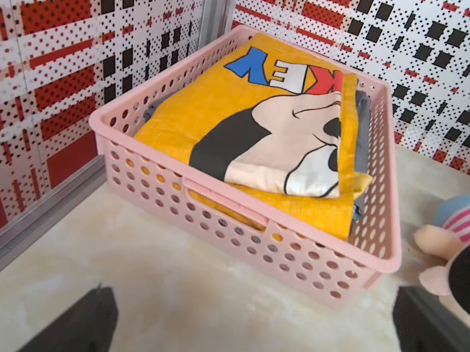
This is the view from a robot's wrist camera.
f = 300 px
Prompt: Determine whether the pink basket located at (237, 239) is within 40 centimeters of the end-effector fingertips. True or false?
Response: true

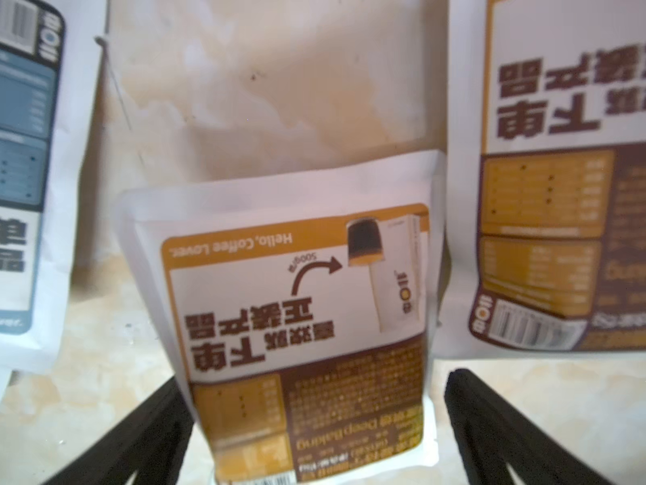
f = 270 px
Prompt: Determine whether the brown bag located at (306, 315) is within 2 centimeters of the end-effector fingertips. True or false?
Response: false

